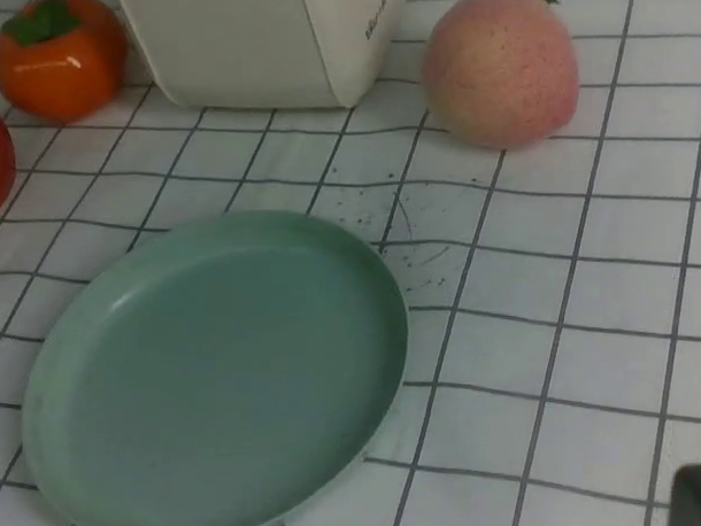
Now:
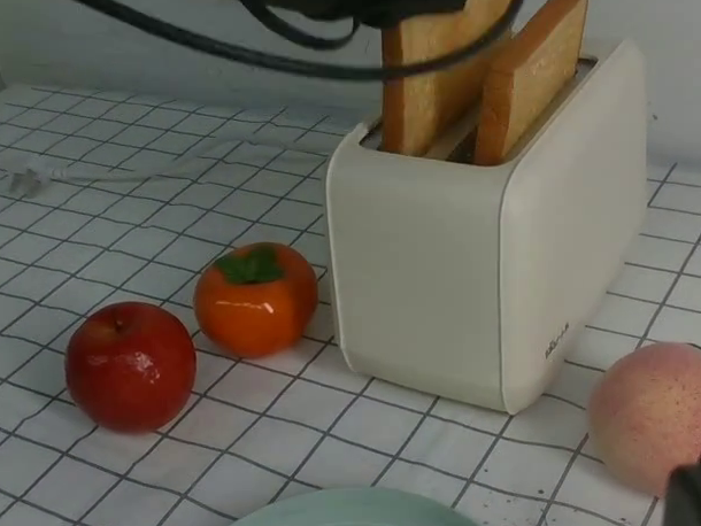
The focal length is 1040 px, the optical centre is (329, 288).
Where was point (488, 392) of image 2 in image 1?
[319, 90]
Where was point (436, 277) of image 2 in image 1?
out of view
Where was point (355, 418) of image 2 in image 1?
[194, 153]
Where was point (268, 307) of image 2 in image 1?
[73, 61]
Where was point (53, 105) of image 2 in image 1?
out of view
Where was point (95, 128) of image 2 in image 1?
out of view
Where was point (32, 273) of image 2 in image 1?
out of view
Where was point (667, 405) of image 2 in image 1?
[491, 51]
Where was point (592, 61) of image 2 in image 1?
out of view
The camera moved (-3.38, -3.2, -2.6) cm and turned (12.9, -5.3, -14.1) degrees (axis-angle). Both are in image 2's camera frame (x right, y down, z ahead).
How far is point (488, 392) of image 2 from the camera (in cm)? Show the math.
Match in image 1: (319, 90)
Lens distortion: small
Without the rotation = (319, 90) rotated by (-12.9, 5.3, 14.1) degrees = (434, 339)
Parallax in x = 434 - 488 = -54 px
Pixels from centre = 434 - 329 = 105 px
Depth = (focal length × move right - pixels from centre × move ahead) / parallax = (1040 × (-3.38) - 105 × (-2.6)) / (-54) = (-3515.2 - (-273)) / (-54) = -3242.2 / (-54) = 60.0 cm
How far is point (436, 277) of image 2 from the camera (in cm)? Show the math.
Match in image 1: out of view, so can't triangulate
Depth by eye ≈ 56.8 cm
